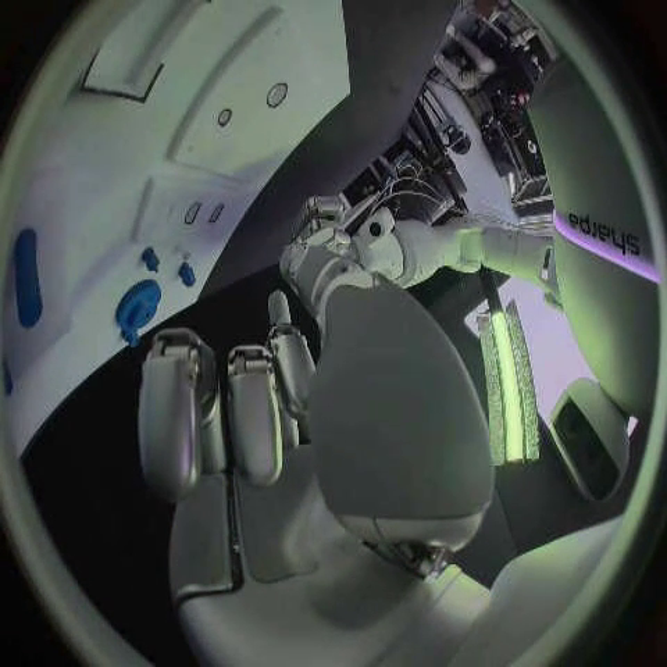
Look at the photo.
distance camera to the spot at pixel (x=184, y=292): 25.1cm.
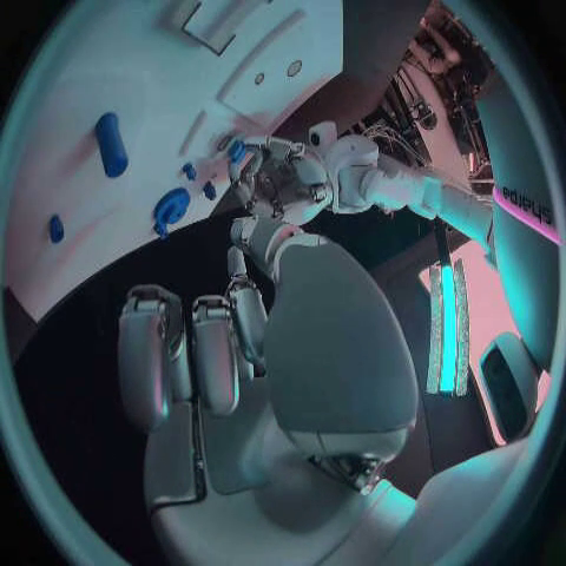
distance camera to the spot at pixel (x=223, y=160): 21.8cm.
